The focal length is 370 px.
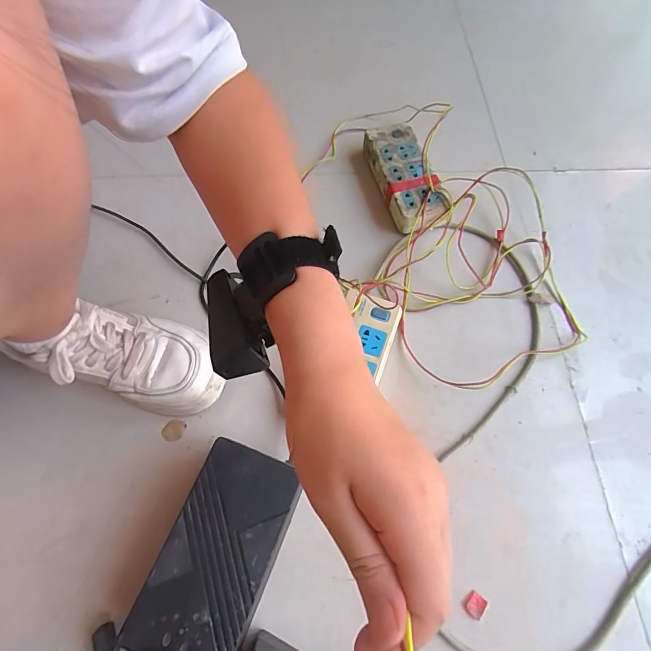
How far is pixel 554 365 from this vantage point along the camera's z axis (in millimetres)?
465

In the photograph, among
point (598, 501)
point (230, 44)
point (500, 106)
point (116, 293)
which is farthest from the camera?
point (500, 106)

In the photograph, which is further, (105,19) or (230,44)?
(230,44)

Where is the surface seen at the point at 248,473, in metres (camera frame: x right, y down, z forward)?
(-0.075, 0.144, 0.362)

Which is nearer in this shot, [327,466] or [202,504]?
[327,466]

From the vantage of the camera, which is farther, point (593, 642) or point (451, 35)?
point (451, 35)

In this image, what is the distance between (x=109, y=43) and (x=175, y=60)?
3.4cm

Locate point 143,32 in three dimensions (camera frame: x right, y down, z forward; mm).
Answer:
(-87, -140, 178)

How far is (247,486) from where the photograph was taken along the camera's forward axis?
0.357m

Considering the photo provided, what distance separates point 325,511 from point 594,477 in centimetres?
40.0

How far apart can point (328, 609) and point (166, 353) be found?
309mm

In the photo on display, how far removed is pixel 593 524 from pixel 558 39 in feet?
3.459

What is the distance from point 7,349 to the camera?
0.389 meters

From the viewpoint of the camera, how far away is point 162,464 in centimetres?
42.2

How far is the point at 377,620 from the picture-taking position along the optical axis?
0.144 meters

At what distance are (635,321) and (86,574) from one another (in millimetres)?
706

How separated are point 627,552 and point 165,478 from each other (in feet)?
1.619

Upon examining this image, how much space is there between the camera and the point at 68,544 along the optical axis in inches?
15.05

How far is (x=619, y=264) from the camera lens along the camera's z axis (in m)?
0.531

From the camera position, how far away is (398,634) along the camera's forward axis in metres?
0.140

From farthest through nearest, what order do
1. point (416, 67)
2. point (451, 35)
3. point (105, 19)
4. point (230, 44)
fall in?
point (416, 67)
point (451, 35)
point (230, 44)
point (105, 19)

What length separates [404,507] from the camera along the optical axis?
151 millimetres

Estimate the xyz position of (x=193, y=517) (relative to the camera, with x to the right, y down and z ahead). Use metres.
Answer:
(-0.122, 0.177, 0.345)
